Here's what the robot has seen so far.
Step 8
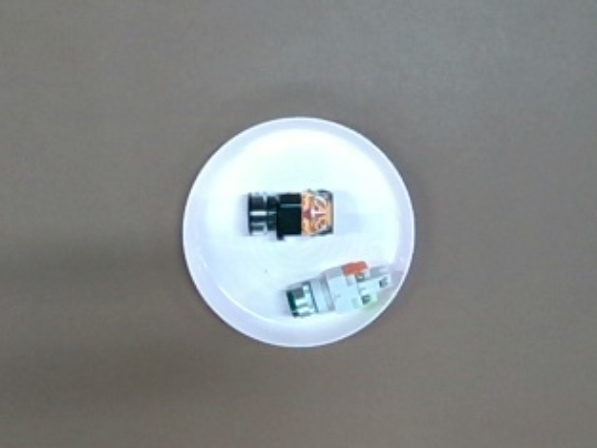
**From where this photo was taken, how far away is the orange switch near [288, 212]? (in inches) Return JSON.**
{"estimate_in": 22.7}

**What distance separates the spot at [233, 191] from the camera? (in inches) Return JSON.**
{"estimate_in": 23.5}

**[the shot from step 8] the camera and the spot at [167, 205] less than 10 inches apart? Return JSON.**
{"estimate": false}

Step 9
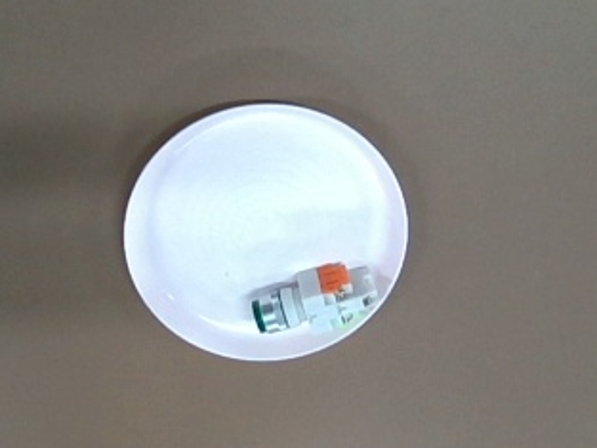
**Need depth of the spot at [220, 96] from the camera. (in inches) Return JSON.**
{"estimate_in": 18.0}

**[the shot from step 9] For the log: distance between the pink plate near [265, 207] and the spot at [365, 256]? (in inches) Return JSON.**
{"estimate_in": 3.0}

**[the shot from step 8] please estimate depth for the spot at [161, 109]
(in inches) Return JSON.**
{"estimate_in": 23.3}

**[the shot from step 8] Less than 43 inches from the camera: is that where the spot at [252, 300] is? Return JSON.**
{"estimate": true}

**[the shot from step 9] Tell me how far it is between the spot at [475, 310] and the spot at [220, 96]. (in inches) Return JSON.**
{"estimate_in": 9.4}

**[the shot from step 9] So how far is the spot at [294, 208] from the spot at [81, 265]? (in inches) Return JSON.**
{"estimate_in": 5.9}

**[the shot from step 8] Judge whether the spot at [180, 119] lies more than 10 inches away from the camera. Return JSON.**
{"estimate": true}

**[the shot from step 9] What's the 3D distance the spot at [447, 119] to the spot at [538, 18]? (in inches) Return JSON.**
{"estimate_in": 3.1}

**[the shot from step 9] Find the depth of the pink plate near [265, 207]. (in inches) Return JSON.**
{"estimate_in": 19.1}

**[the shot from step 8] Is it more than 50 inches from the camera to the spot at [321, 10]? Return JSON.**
{"estimate": false}

